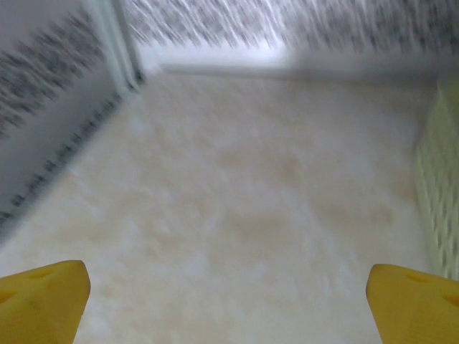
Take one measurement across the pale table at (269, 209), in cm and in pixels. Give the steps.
Physical span ≈ 35.8 cm
Opposite edges: (32, 209), (416, 209)
Span in the image = 416 − 32 = 384 px
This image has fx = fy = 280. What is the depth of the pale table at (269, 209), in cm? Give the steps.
Distance = focal length × physical span ÷ span in the image = 280 × 35.8 ÷ 384 = 26.1 cm
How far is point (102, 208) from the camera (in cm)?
27.0
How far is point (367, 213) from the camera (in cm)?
24.1
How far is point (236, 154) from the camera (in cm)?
30.8
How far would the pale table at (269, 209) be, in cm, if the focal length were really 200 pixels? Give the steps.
Distance = focal length × physical span ÷ span in the image = 200 × 35.8 ÷ 384 = 18.6 cm
